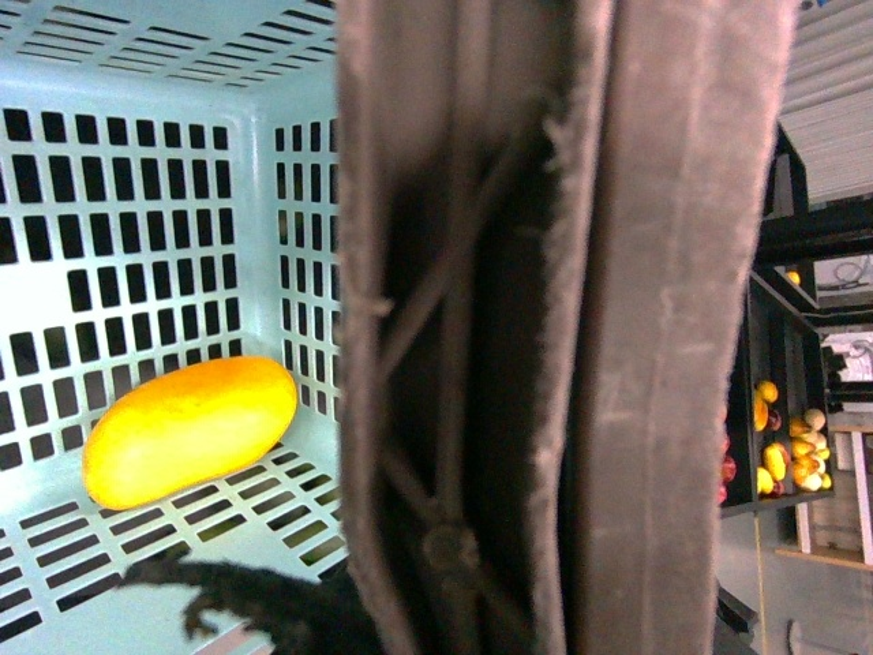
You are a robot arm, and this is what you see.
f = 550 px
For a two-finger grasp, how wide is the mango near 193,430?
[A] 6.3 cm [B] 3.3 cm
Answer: A
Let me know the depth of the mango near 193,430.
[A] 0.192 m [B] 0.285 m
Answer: B
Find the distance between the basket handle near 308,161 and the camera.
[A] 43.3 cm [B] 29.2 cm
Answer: B
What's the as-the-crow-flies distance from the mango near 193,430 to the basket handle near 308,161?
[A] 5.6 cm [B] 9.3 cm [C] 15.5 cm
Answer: C
